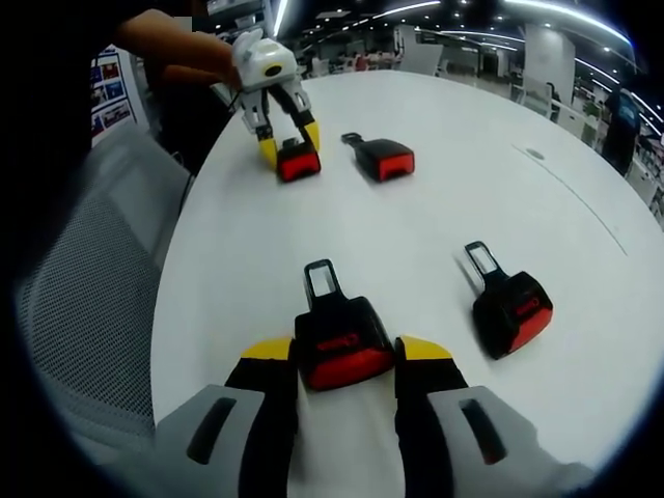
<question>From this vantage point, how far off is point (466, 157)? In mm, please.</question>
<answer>273 mm</answer>
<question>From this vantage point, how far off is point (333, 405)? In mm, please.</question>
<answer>105 mm</answer>
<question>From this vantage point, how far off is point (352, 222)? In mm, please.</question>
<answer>205 mm</answer>
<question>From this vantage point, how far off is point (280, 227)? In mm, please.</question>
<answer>214 mm</answer>
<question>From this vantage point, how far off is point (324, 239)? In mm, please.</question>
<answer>196 mm</answer>
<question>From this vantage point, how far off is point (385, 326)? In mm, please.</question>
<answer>136 mm</answer>
